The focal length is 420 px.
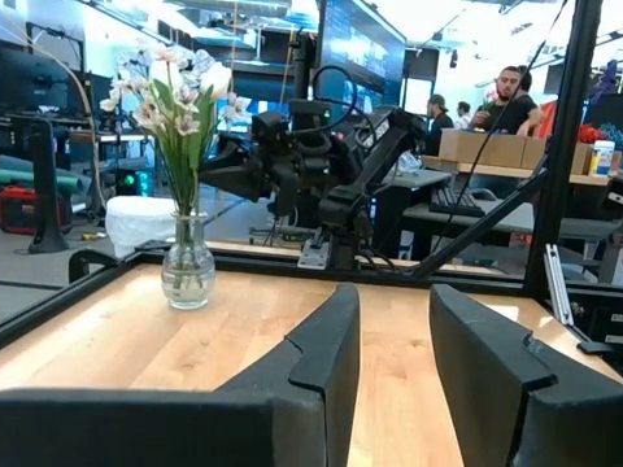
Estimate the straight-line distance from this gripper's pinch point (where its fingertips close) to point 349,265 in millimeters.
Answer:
679

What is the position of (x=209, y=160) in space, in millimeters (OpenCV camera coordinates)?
(-131, -96, 568)

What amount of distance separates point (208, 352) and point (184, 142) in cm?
25.4

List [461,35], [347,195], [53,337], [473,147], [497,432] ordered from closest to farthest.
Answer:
[497,432] < [53,337] < [347,195] < [473,147] < [461,35]

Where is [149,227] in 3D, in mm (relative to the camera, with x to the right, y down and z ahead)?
(-948, -34, 2605)

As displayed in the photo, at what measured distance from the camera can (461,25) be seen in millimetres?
4775

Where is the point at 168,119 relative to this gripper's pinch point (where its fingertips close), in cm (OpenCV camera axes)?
(-19.0, -15.5, 41.2)

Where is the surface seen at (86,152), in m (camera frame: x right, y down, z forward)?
(-2.400, -0.872, 4.783)

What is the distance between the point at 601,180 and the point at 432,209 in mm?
1970

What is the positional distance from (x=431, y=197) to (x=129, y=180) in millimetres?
4786

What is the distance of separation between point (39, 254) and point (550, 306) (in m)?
3.961

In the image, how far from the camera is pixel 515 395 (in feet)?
0.186

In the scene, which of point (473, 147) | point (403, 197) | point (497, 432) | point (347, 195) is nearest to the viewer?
point (497, 432)

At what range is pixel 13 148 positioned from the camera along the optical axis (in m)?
4.353

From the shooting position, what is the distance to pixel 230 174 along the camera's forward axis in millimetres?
565

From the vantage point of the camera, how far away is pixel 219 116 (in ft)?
1.792

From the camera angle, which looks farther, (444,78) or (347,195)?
(444,78)

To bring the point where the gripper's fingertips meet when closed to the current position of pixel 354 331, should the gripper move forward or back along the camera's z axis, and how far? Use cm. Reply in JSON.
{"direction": "back", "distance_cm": 2.3}

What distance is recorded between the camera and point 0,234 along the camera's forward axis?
13.444ft

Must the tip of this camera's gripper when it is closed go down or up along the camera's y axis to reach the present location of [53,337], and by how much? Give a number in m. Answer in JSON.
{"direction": "down", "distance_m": 0.100}

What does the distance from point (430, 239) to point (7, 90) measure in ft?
16.739

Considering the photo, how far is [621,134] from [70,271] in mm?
3725

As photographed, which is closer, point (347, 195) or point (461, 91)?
point (347, 195)

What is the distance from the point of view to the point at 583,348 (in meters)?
0.559

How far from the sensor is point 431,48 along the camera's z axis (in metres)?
4.928

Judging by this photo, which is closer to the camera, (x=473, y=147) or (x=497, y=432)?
(x=497, y=432)

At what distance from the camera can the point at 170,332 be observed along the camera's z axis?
0.533 meters
